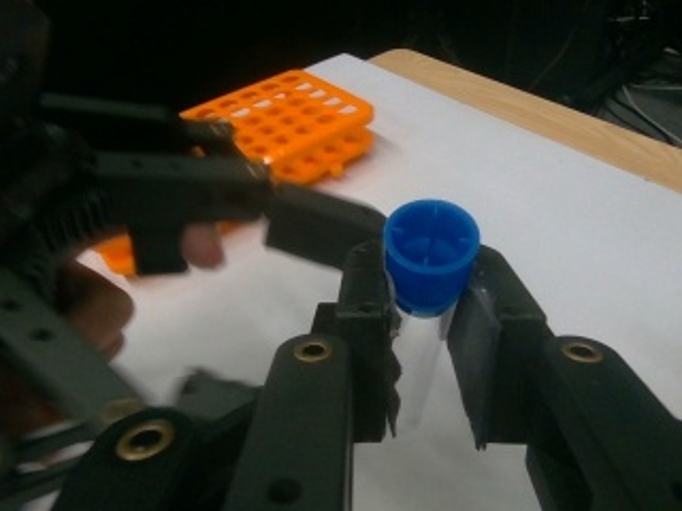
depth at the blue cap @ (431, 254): 7.3cm
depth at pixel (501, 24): 140.3cm
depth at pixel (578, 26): 130.3cm
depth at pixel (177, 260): 15.6cm
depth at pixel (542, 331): 7.1cm
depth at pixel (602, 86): 153.9cm
